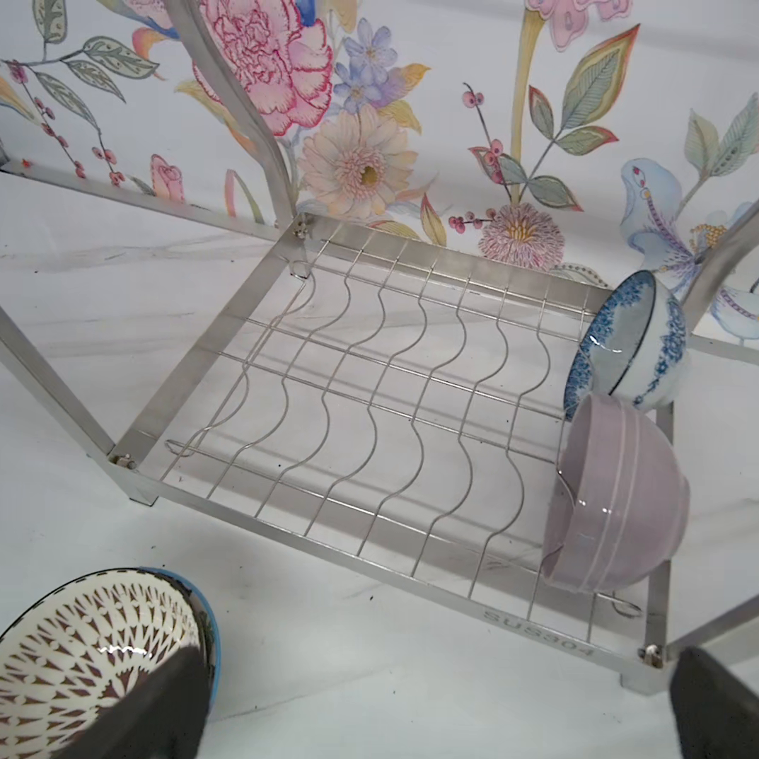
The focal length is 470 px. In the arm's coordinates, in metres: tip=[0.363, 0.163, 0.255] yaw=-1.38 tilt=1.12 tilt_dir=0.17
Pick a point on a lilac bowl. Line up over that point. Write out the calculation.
Lilac bowl: pixel (620, 496)
Going straight down, the gripper lands at: (417, 751)
Offset right in the image ≈ 0.100 m
Offset up in the image ≈ 0.093 m
Image right, in the arm's axes = (cos(yaw), sin(yaw)) = (cos(-1.38), sin(-1.38)) = (0.190, -0.982)
Image up, in the arm's axes = (-sin(yaw), cos(yaw)) = (0.982, 0.190)
Move = offset right × image right + offset up × image up = 0.100 × (0.190, -0.982) + 0.093 × (0.982, 0.190) = (0.110, -0.081) m
New position = tip + move = (0.363, 0.163) + (0.110, -0.081) = (0.473, 0.082) m
Length of the move = √(0.110² + (-0.081)²) = 0.137 m
Lined up before the move (within 0.02 m)? 0.137 ≥ 0.02, so no
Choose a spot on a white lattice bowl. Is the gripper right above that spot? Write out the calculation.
White lattice bowl: pixel (110, 623)
Going straight down, the gripper lands at: (417, 751)
Offset right in the image ≈ -0.187 m
Offset up in the image ≈ 0.060 m
Image right, in the arm's axes = (cos(yaw), sin(yaw)) = (cos(-1.38), sin(-1.38)) = (0.190, -0.982)
Image up, in the arm's axes = (-sin(yaw), cos(yaw)) = (0.982, 0.190)
Move = offset right × image right + offset up × image up = -0.187 × (0.190, -0.982) + 0.060 × (0.982, 0.190) = (0.023, 0.195) m
New position = tip + move = (0.363, 0.163) + (0.023, 0.195) = (0.386, 0.358) m
Length of the move = √(0.023² + 0.195²) = 0.196 m
Lined up (within 0.02 m)? 0.196 ≥ 0.02, so no
